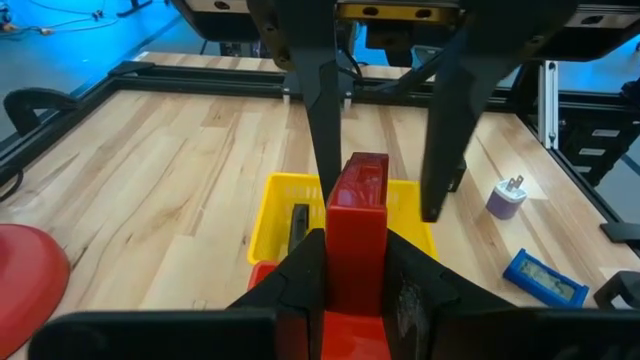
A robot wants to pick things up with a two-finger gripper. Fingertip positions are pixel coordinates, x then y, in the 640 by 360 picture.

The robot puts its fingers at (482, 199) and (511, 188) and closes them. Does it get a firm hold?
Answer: Yes

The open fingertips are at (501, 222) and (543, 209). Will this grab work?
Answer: No

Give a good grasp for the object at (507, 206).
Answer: [[482, 190], [529, 212]]

